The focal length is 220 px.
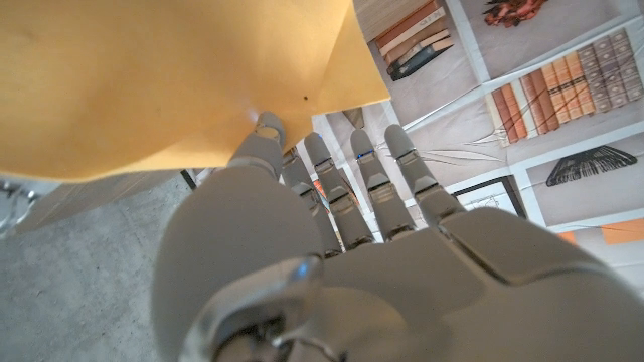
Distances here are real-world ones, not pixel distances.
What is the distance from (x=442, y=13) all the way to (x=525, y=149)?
302 millimetres

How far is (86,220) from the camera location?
0.676 meters

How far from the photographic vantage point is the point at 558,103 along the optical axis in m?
0.417

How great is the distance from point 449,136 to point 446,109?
5.1 cm

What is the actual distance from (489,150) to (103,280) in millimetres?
1069

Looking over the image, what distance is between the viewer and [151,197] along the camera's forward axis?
0.813 metres

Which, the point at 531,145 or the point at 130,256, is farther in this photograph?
the point at 130,256

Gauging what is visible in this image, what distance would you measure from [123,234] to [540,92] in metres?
1.147

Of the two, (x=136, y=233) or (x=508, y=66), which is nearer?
(x=508, y=66)

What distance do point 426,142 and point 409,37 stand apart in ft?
0.633

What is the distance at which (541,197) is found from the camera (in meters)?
0.464

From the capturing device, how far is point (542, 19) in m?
0.398

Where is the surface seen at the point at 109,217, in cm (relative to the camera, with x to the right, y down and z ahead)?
(-68.4, 7.7, 71.4)

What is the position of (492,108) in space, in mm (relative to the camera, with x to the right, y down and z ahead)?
(347, -157, 454)

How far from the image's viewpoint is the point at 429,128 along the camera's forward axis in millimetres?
465

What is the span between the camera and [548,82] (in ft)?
1.363

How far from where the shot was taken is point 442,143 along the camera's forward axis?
18.40 inches

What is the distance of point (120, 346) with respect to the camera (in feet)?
2.107

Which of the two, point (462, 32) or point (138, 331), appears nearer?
point (462, 32)

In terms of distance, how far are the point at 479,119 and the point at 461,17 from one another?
184 mm

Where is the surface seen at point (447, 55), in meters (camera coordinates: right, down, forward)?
(0.247, -0.248, 0.441)
